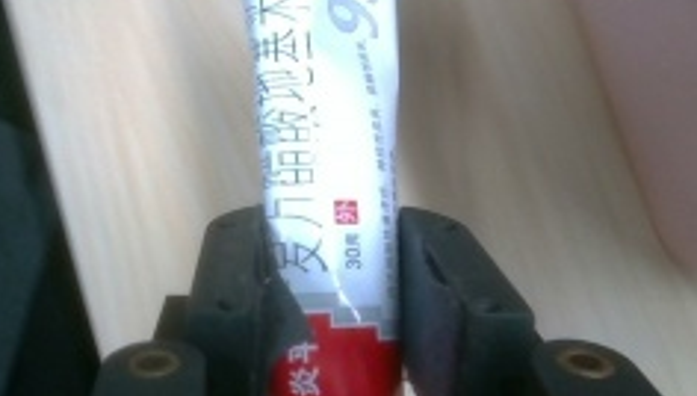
* **distance between the red-and-white ointment tube at (326, 178) and the spot at pixel (10, 199):** 17.1 centimetres
* **nearer item, the spot at pixel (10, 199) vs the red-and-white ointment tube at (326, 178):** the red-and-white ointment tube at (326, 178)
* **the spot at pixel (329, 231) camera depth:** 8.9 centimetres
